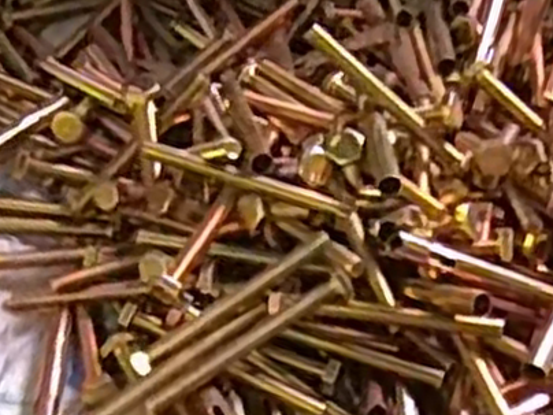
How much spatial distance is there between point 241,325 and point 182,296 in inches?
1.20

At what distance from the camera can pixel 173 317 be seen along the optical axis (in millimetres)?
437

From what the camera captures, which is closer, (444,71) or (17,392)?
(17,392)

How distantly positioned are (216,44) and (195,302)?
191mm

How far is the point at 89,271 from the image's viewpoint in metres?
0.456

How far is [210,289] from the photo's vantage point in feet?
1.443

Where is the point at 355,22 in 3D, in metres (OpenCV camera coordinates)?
(0.050, -0.117, 0.607)

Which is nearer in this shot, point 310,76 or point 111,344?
point 111,344

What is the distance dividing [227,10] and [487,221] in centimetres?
26.9

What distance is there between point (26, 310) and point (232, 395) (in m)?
0.115

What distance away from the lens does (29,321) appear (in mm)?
463

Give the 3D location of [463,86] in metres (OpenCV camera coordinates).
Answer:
(0.109, -0.070, 0.556)

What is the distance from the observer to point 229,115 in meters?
0.501

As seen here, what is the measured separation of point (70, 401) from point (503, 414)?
193 millimetres

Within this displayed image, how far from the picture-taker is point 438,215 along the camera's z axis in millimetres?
448

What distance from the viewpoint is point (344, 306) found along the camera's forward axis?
0.430m

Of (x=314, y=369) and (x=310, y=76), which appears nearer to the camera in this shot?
(x=314, y=369)

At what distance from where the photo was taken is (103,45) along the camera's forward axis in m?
0.608

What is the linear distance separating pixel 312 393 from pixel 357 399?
2.2cm

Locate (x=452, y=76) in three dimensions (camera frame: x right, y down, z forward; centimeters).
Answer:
(10.3, -7.7, 56.0)

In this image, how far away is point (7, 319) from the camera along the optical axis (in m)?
0.461
